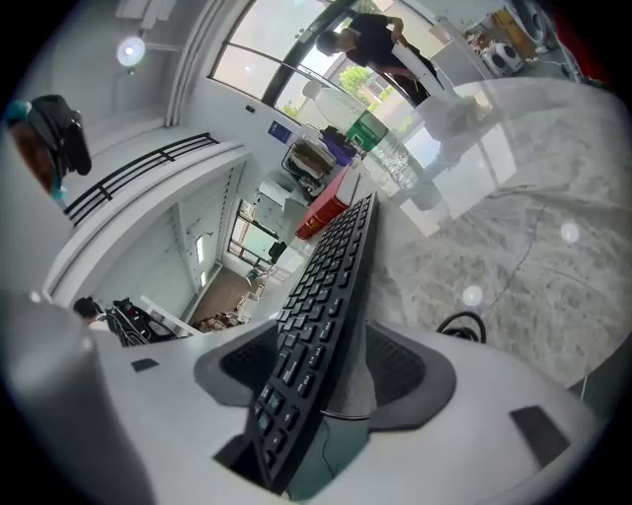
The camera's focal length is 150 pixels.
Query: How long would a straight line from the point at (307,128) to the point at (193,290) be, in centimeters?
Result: Approximately 659.7 centimeters
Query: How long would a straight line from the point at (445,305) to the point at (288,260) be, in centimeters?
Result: Approximately 59.5 centimeters
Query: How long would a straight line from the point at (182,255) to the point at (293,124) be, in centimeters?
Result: Approximately 405.0 centimeters
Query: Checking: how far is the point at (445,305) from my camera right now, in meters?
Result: Approximately 0.080 meters
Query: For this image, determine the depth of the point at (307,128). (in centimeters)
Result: Approximately 220.3 centimeters
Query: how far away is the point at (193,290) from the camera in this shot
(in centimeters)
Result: Approximately 480.3 centimeters
